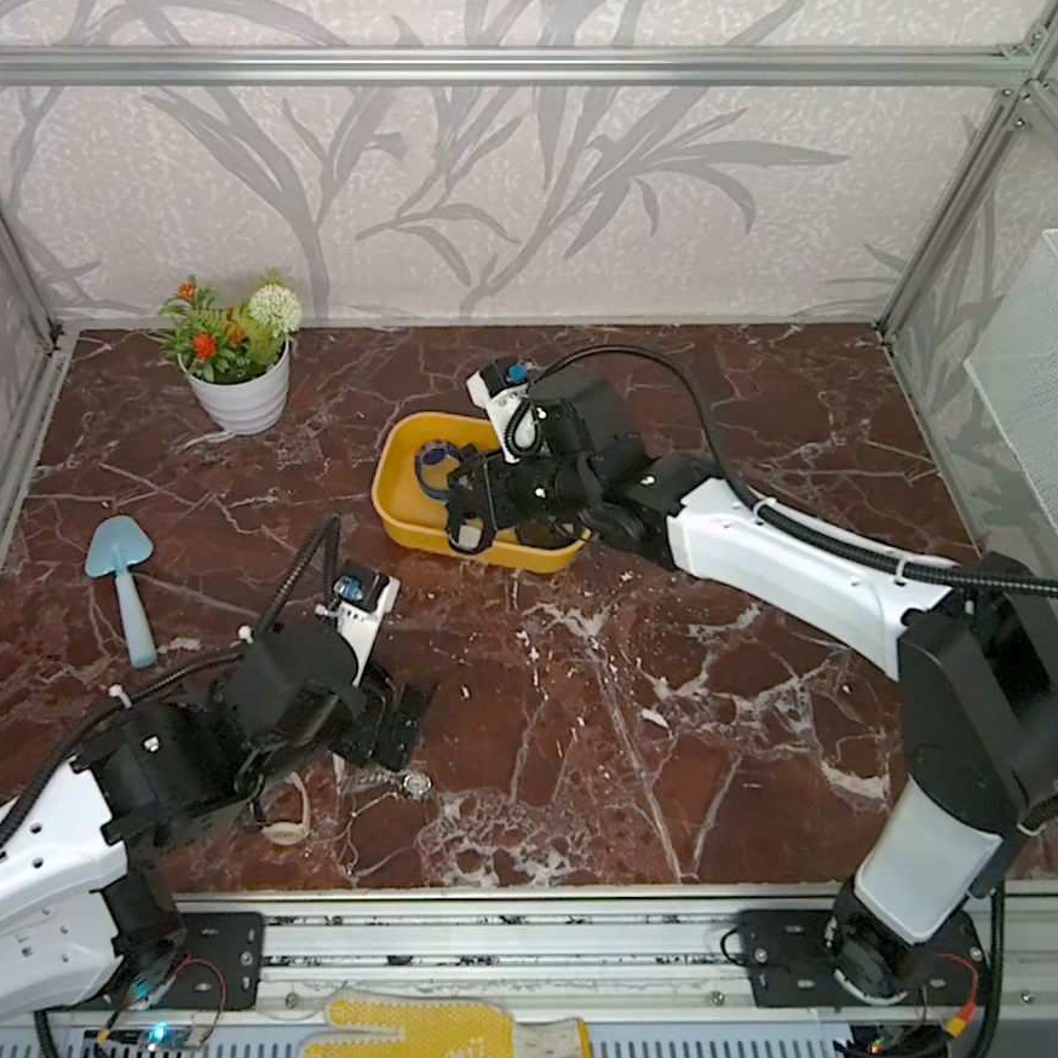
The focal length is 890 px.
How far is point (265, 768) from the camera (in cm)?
57.7
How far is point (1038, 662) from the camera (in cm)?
48.3
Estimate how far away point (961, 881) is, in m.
0.56
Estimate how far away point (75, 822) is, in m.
0.50
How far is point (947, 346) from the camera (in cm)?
116.6
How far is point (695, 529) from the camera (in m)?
0.61
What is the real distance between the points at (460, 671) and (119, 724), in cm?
44.4
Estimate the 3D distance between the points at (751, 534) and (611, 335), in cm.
66.6
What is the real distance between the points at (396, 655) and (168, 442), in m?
0.40
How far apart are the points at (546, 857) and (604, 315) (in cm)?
72.4
